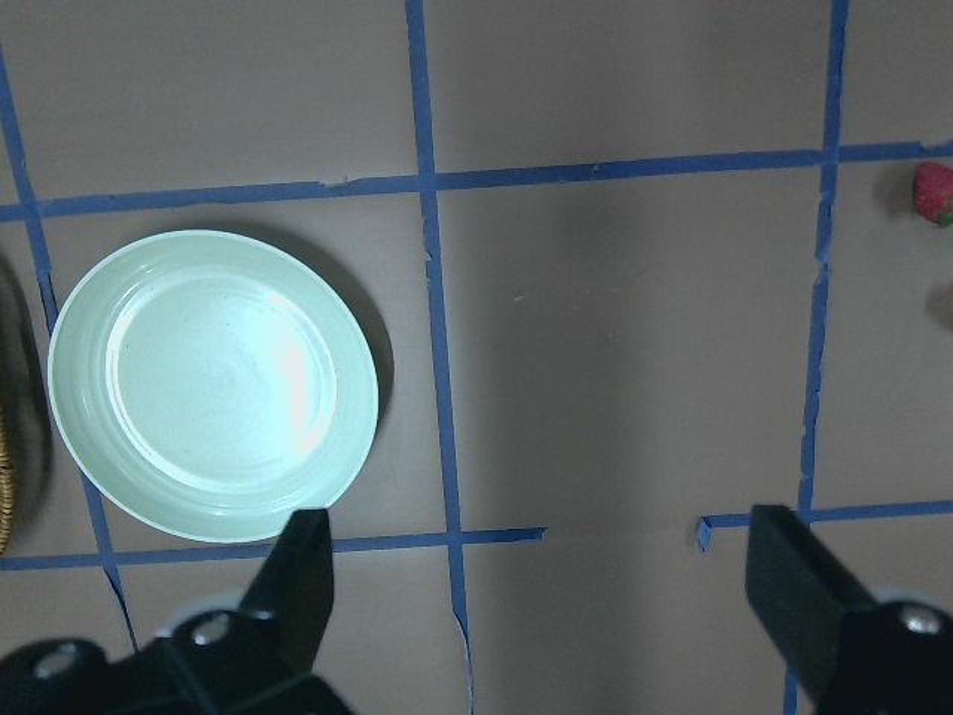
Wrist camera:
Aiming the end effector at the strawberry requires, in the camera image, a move up.
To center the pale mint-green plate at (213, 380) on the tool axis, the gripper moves 19.1 centimeters to the left and 3.5 centimeters down.
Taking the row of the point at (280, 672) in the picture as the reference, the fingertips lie above it.
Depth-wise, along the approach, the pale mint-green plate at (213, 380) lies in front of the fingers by 27.4 centimeters.
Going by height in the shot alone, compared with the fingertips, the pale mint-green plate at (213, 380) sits higher.
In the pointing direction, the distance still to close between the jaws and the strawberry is 26.9 centimeters.
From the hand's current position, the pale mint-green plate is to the left.
